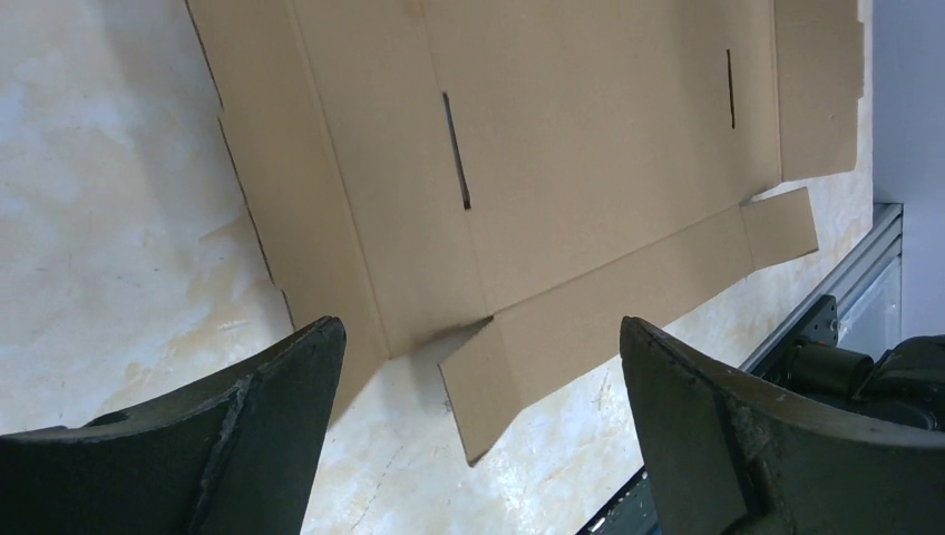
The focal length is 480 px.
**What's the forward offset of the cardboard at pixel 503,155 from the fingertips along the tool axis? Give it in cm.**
13.6

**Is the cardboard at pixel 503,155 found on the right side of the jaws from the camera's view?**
yes

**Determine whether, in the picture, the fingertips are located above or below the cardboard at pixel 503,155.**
below

